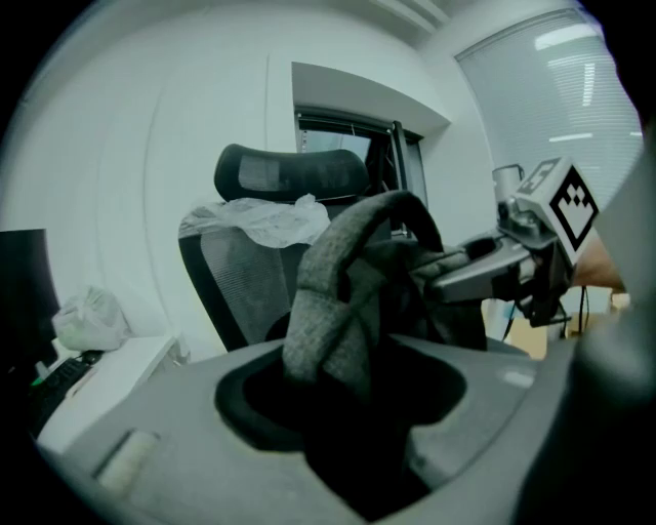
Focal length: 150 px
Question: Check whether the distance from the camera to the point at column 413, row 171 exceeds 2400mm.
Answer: No.

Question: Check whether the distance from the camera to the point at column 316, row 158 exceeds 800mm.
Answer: No.

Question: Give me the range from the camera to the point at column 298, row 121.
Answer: 672mm, roughly.

